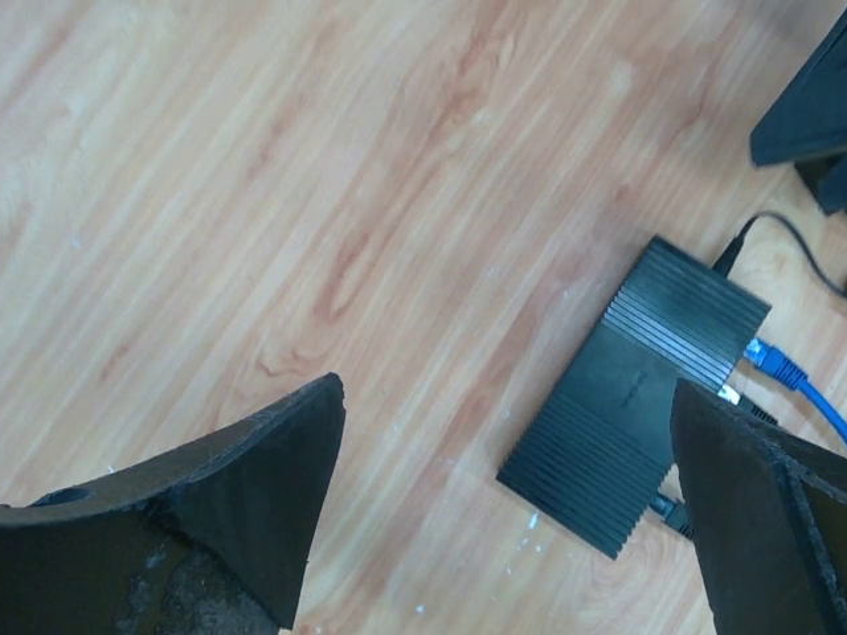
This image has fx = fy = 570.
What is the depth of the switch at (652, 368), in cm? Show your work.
True span ≈ 13.7 cm
Edges: (553, 519), (716, 273)
Apparent span = √((716 − 553)² + (519 − 273)²) = 295 px
Distance = focal length × true span / apparent span = 570 × 13.7 / 295 = 26.5 cm
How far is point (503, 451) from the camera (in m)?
0.289
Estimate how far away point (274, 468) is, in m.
0.105
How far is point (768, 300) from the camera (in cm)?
29.5
